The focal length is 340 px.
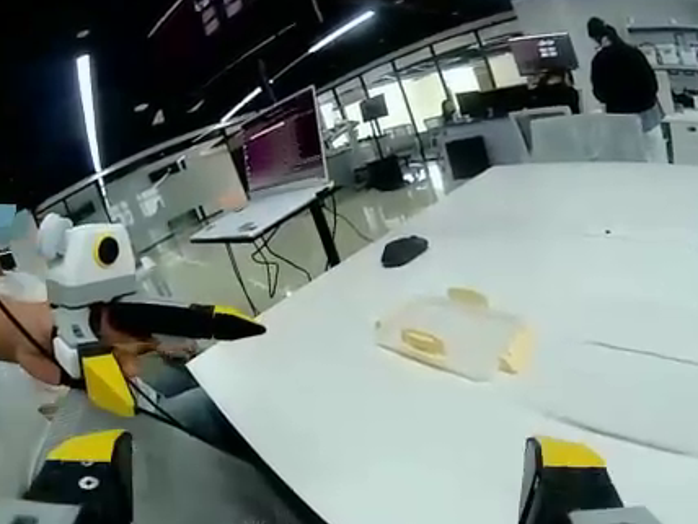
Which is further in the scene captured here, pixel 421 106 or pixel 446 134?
pixel 421 106

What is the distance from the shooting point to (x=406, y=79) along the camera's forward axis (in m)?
4.748

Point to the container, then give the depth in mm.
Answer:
[454, 333], 391 mm

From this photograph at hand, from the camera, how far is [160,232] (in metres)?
4.519

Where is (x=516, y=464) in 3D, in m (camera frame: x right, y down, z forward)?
(0.134, 0.155, 0.211)

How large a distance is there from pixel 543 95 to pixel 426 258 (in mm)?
2003

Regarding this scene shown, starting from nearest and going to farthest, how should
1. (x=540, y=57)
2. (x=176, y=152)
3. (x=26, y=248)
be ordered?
1. (x=540, y=57)
2. (x=26, y=248)
3. (x=176, y=152)

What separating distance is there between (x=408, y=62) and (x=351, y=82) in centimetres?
97.1

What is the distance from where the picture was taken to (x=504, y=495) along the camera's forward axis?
0.626 feet

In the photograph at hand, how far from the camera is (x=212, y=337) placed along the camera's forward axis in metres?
0.265

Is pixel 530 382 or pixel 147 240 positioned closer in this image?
pixel 530 382

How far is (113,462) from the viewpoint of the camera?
0.069 metres

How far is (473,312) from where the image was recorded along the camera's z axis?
416 mm

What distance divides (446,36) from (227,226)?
5.059 metres

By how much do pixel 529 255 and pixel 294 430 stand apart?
432 mm

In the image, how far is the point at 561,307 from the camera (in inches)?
14.20

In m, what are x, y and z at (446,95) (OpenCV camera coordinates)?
(1.488, -2.485, 4.583)

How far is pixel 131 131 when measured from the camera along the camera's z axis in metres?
4.005
